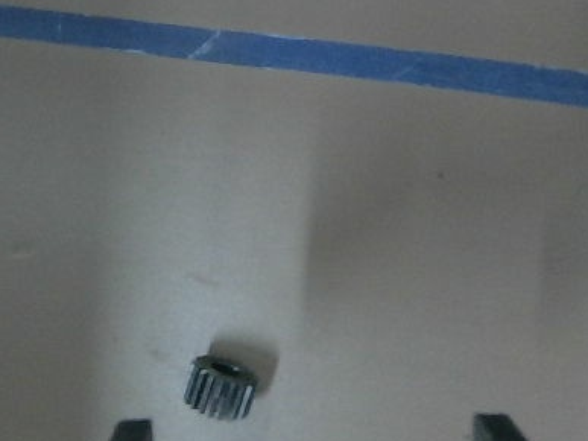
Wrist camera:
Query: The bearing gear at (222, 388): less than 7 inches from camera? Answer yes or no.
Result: no
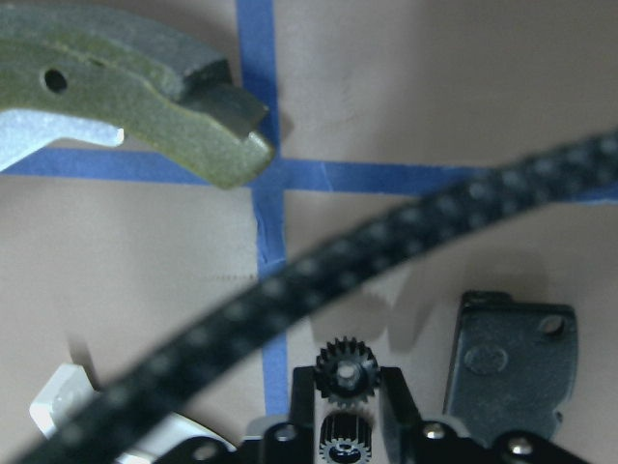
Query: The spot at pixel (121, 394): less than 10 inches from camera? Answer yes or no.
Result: yes
